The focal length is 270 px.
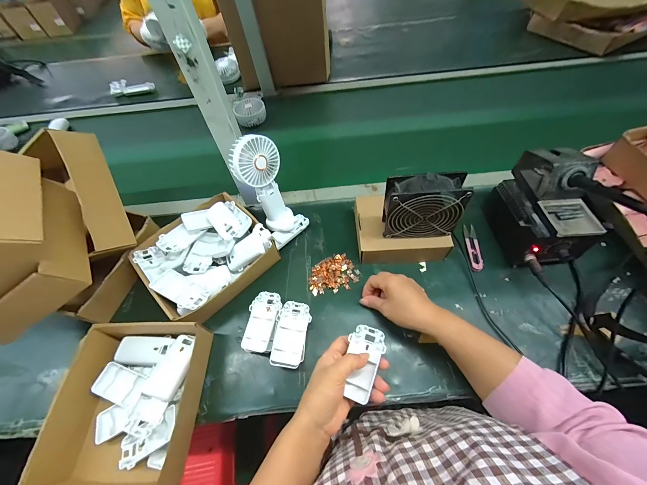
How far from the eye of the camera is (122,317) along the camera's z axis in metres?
0.510

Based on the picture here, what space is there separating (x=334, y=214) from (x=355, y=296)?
19.3 cm

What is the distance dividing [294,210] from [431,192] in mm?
300

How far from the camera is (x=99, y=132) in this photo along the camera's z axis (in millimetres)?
901

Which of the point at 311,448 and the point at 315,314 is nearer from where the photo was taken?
the point at 311,448

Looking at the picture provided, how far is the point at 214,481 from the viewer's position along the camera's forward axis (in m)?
0.586

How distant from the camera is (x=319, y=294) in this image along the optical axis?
19.73 inches

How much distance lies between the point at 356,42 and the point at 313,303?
3.460 feet

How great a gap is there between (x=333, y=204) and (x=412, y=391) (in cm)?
38.1

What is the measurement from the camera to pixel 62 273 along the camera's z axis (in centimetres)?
38.3

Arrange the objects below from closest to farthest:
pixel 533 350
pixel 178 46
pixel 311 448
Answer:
pixel 311 448 → pixel 178 46 → pixel 533 350

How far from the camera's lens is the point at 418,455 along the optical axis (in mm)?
263

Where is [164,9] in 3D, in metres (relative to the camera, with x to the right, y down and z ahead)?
(-0.186, -0.273, 0.318)

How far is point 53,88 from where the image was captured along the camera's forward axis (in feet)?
3.695

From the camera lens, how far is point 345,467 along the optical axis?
0.897 feet

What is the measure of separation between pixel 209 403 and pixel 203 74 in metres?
0.488

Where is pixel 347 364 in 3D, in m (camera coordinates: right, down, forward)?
(0.030, 0.152, 0.340)

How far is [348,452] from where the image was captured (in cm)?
30.8

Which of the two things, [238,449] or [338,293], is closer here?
[338,293]

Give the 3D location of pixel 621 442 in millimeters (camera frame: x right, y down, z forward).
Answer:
(296, 198, 270)

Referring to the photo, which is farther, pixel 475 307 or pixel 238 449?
pixel 238 449

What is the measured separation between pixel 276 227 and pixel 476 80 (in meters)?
0.994

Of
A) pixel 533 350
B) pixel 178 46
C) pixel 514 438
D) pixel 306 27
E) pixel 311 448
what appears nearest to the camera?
pixel 514 438
